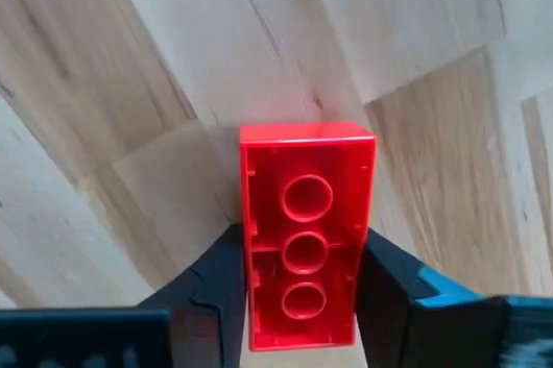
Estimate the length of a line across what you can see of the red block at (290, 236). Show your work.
Physical size ~ 3.2 cm
Edge pixels: (243, 238), (367, 234)
Apparent size = sqrt((367 - 243)**2 + (238 - 234)**2) = 124 px
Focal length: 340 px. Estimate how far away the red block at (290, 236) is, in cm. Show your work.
Depth = focal length * physical size / apparent size = 340 * 3.2 / 124 = 8.8 cm
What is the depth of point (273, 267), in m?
0.094
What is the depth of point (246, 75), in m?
0.094
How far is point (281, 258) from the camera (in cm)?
8.9
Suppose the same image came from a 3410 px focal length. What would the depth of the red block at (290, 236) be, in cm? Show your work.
Depth = focal length * physical size / apparent size = 3410 * 3.2 / 124 = 88.0 cm
